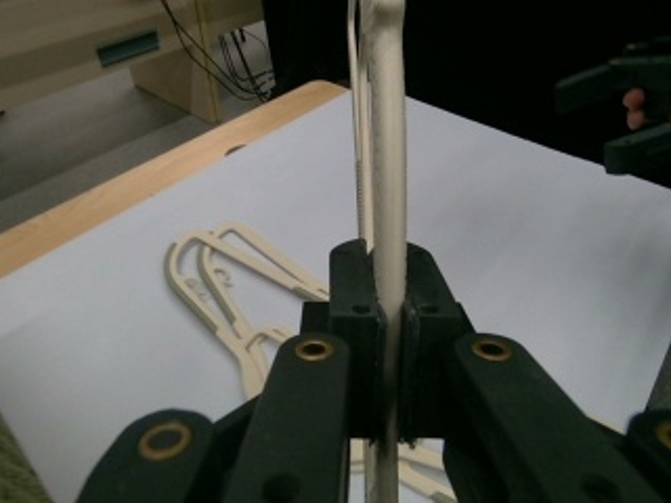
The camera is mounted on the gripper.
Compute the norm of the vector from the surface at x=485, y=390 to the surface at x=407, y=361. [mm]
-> 20 millimetres
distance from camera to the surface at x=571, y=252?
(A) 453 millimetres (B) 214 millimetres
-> (A)
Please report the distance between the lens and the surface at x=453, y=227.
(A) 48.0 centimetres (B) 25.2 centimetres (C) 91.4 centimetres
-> (A)
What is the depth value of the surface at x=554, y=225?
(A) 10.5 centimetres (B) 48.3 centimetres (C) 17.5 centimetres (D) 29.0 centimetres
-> (B)
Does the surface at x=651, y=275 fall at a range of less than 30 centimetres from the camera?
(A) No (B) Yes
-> (A)
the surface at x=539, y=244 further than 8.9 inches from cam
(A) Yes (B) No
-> (A)
